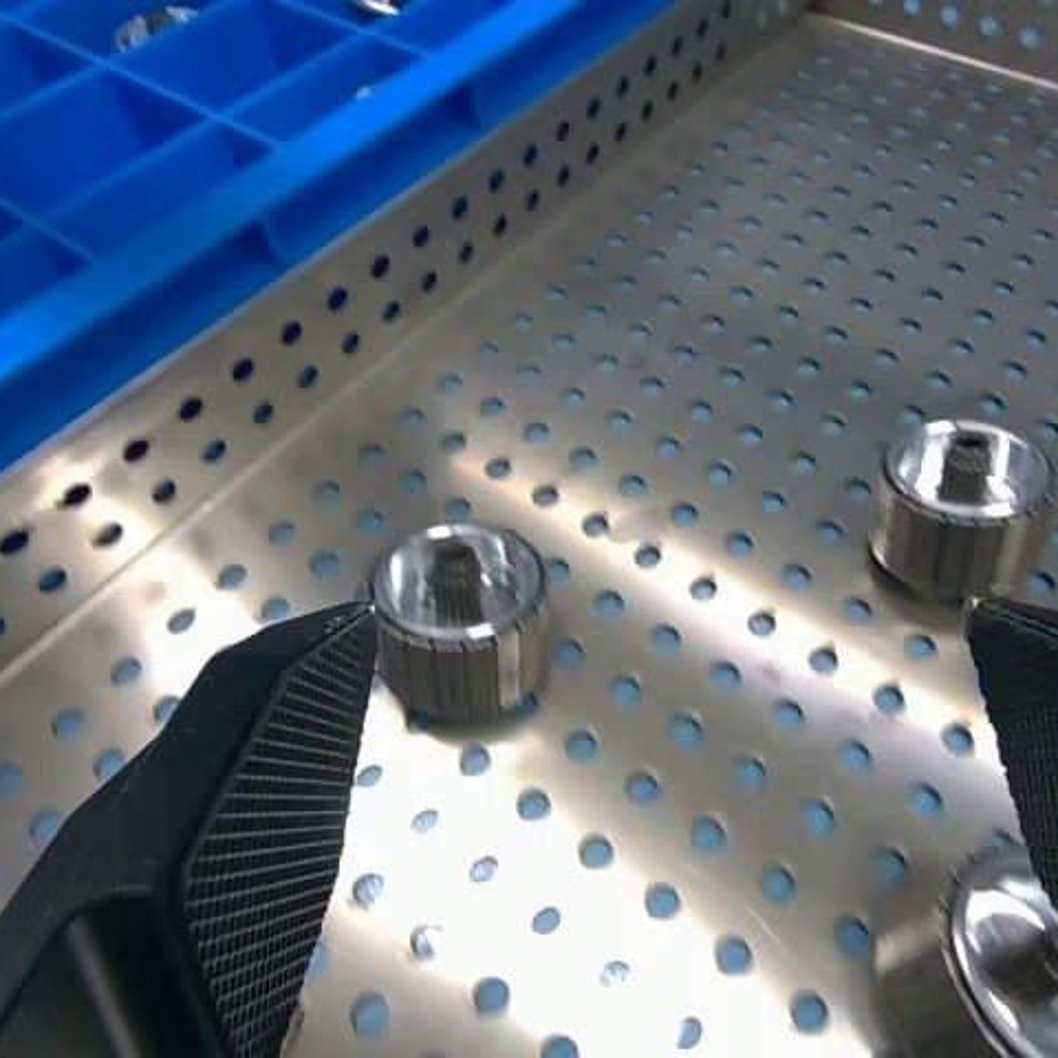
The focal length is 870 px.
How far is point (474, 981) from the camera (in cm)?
16.8
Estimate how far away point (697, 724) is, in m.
0.20
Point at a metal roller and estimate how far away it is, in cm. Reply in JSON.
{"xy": [966, 486], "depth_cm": 20.4}
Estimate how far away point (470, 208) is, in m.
0.28
